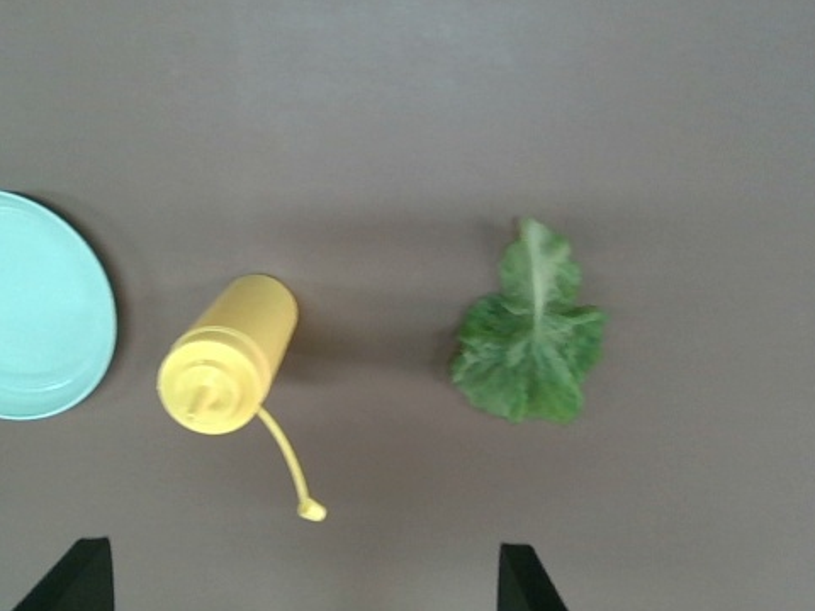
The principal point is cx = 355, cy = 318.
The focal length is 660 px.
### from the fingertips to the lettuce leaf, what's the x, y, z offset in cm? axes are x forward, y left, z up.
(35.3, -14.8, 4.9)

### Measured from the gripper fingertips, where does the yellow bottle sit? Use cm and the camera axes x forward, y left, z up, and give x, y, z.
(22.2, 6.4, 3.7)

